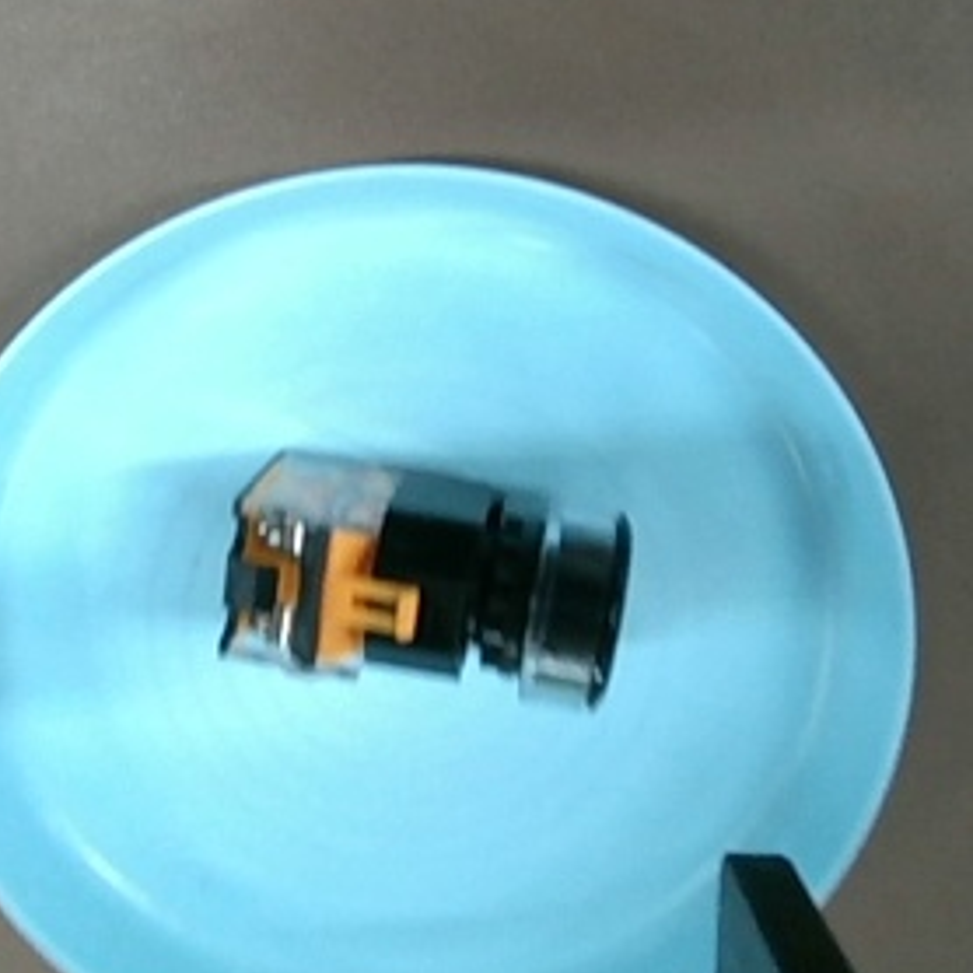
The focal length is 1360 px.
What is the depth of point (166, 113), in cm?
24.2
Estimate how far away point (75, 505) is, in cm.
25.4
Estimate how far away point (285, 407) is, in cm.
25.0
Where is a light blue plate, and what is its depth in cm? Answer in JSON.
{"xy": [386, 887], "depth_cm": 27.8}
